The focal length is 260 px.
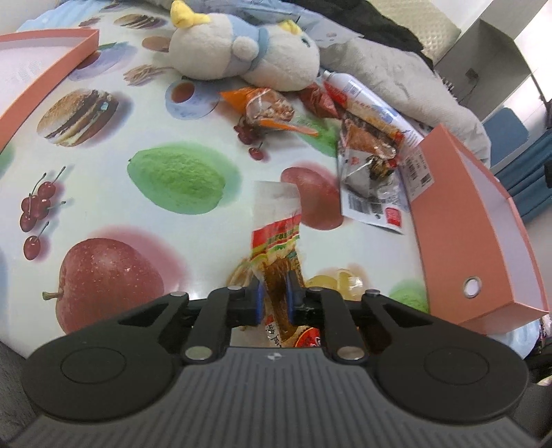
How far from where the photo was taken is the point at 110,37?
0.288 metres

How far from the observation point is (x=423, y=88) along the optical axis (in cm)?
59.1

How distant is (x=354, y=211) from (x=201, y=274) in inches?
7.91

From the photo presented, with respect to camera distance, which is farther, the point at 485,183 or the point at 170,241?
the point at 485,183

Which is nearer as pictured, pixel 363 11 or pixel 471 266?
pixel 471 266

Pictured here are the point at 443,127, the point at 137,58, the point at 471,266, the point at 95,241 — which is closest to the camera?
the point at 95,241

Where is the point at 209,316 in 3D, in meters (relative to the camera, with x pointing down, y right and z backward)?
(0.032, -0.021, -0.078)

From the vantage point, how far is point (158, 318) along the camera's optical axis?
73 mm

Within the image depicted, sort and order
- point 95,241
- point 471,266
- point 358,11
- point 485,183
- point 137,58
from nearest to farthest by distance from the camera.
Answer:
point 95,241, point 471,266, point 137,58, point 485,183, point 358,11

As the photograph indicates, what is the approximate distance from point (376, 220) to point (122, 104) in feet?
1.116

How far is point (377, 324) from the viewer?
0.075 m

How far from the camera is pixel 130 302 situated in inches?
5.96

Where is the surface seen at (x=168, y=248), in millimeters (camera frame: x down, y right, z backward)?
(24, -82, -185)

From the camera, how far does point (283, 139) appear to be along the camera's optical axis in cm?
32.1

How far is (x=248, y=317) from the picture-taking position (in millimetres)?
92

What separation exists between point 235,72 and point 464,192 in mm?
343

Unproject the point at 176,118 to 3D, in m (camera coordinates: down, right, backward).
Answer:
(-0.110, -0.111, -0.260)

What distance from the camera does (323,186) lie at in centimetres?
30.5

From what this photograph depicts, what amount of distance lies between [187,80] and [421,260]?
1.347 feet

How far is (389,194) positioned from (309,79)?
202mm

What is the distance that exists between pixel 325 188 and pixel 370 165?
0.069 m

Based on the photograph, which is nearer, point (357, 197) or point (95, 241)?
point (95, 241)

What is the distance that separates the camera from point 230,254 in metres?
0.207
